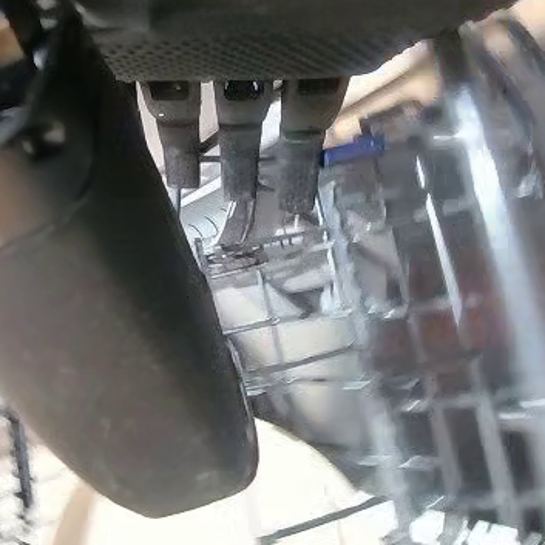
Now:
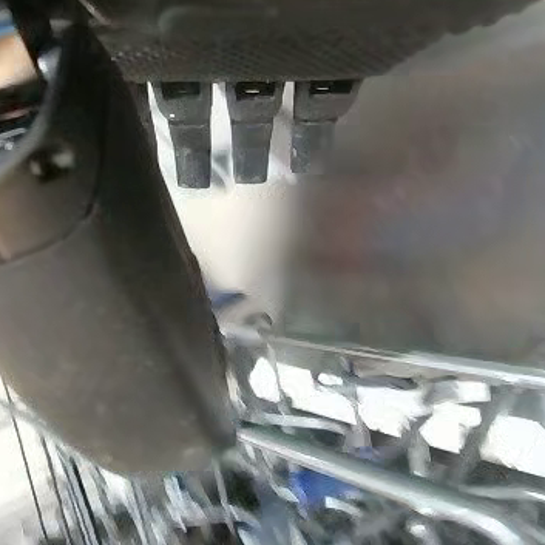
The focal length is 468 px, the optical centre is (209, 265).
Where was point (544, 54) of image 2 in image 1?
out of view
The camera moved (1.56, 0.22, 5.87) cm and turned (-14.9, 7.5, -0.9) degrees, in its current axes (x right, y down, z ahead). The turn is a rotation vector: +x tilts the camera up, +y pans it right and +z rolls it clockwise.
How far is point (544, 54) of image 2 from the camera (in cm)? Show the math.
Match in image 1: out of view, so can't triangulate
Depth by eye ≈ 19.9 cm
